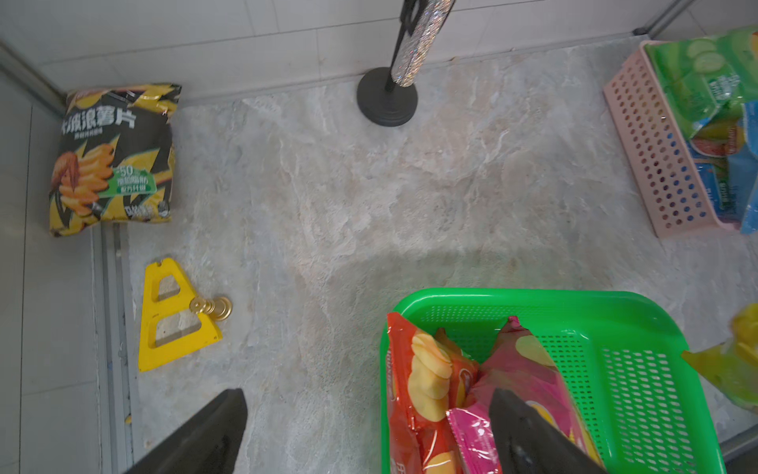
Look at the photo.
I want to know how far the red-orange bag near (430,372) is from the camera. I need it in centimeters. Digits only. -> 20.8
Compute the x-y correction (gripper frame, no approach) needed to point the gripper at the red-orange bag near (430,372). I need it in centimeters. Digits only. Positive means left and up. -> -4.9, -8.8
